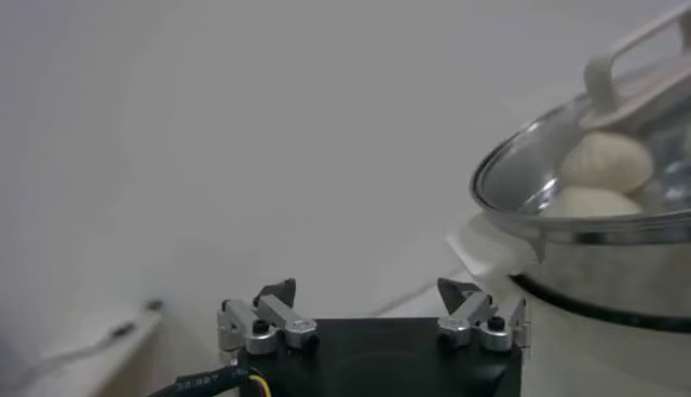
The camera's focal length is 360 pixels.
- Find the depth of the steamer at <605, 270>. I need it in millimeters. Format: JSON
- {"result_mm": 198}
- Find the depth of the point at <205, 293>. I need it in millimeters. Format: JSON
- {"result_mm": 599}
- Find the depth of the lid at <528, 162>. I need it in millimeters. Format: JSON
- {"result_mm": 344}
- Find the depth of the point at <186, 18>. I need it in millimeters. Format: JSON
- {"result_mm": 484}
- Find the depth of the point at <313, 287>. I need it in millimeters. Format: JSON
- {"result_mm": 607}
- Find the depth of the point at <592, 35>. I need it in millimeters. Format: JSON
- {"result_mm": 523}
